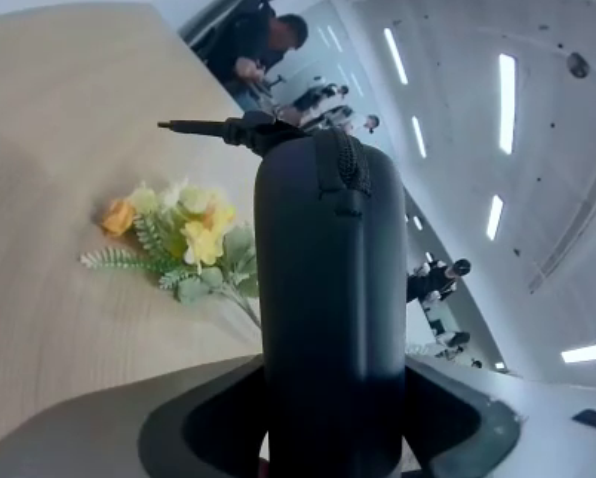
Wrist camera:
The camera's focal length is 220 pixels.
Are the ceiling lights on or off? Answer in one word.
On
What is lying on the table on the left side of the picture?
artificial-looking flowers with green leaves
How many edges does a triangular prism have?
nine edges
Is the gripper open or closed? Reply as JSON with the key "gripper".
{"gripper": "closed"}
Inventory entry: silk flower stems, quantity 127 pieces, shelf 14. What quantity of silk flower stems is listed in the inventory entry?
127 pieces
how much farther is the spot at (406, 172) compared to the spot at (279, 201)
549.8cm
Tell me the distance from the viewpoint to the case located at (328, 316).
7.9cm
